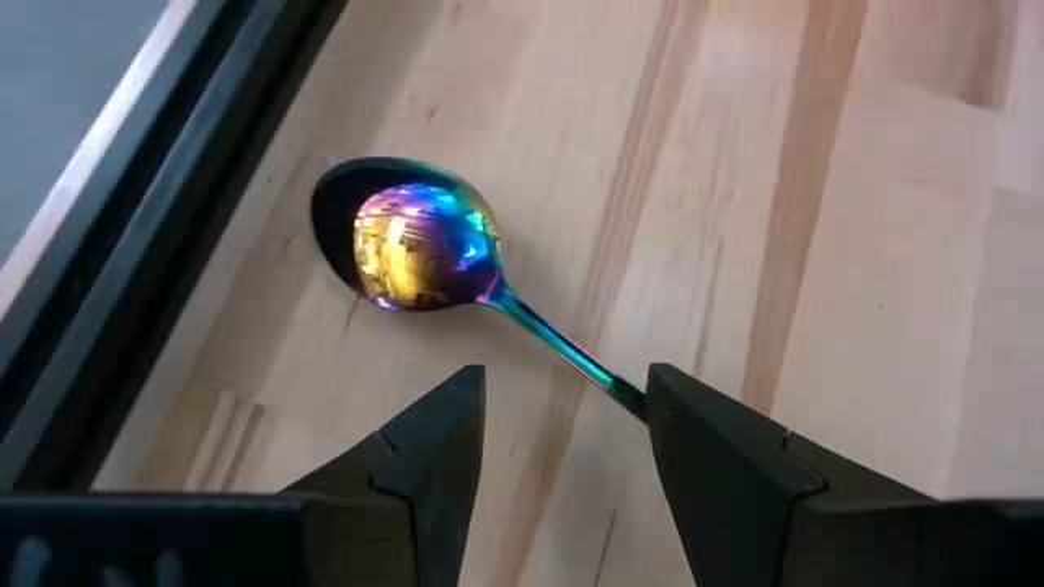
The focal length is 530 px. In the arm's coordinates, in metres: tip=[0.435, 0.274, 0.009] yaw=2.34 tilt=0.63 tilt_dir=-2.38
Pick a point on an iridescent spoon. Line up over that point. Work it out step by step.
Iridescent spoon: pixel (428, 253)
Going straight down, the gripper lands at: (571, 393)
Offset right in the image ≈ -0.029 m
Offset up in the image ≈ 0.026 m
Image right, in the arm's axes = (cos(yaw), sin(yaw)) = (cos(2.34), sin(2.34)) = (-0.696, 0.718)
Image up, in the arm's axes = (-sin(yaw), cos(yaw)) = (-0.718, -0.696)
Move = offset right · image right + offset up · image up = -0.029 · (-0.696, 0.718) + 0.026 · (-0.718, -0.696) = (0.002, -0.039) m
Target = tip + move = (0.435, 0.274) + (0.002, -0.039) = (0.437, 0.235) m
Distance to move = √(0.002² + (-0.039)²) = 0.039 m
Lined up already (within 0.02 m)? 0.039 ≥ 0.02, so no
